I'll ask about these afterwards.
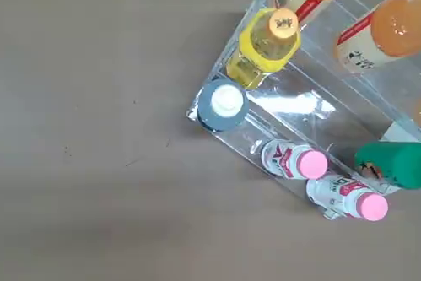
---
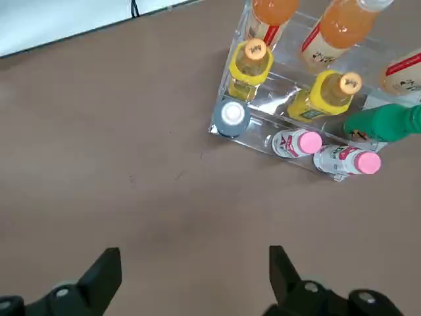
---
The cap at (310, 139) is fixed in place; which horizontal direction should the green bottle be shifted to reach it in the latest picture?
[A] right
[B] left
B
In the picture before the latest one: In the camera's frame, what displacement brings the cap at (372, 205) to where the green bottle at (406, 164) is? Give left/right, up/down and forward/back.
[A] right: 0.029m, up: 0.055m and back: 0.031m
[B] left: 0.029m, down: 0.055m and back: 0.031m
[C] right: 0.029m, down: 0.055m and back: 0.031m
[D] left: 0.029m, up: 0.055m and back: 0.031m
A
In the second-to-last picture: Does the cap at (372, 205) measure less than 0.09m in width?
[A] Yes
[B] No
A
